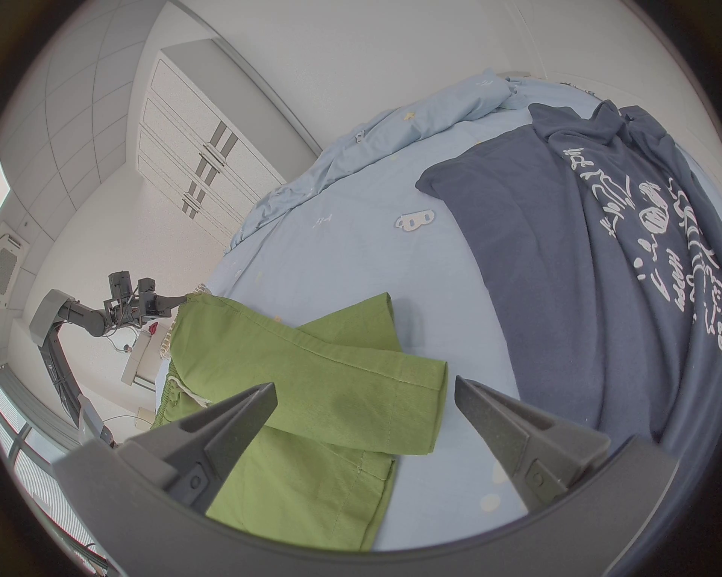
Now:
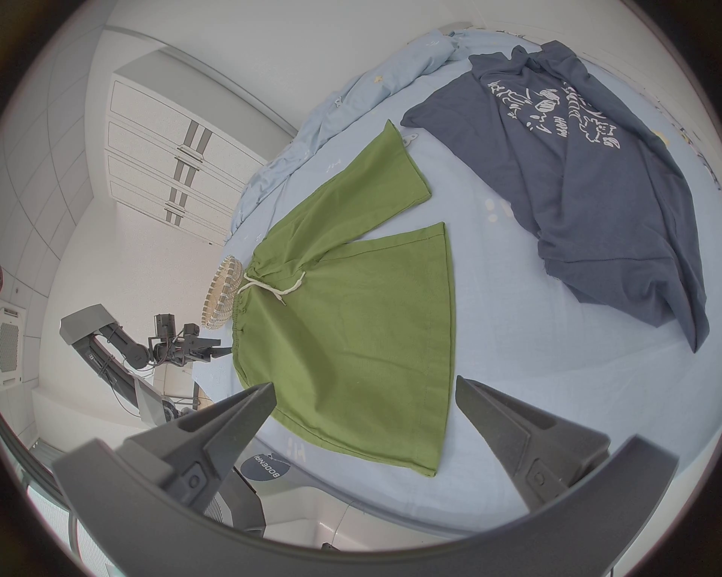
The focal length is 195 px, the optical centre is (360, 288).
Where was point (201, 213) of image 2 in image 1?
[215, 214]
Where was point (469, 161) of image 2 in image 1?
[508, 326]
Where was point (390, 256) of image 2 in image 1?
[301, 458]
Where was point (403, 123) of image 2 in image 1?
[419, 185]
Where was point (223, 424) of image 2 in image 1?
on the gripper
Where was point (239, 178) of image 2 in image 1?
[256, 192]
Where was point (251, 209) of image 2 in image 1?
[250, 231]
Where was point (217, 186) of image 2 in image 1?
[235, 193]
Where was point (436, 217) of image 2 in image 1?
hidden
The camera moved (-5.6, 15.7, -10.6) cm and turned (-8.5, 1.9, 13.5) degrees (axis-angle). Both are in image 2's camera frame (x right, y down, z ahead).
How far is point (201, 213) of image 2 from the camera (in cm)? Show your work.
In image 1: (215, 214)
Lens distortion: too large to triangulate
Depth by eye ≈ 158.8 cm
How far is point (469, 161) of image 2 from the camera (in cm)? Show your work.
In image 1: (508, 326)
Lens distortion: too large to triangulate
Depth by eye ≈ 21.1 cm
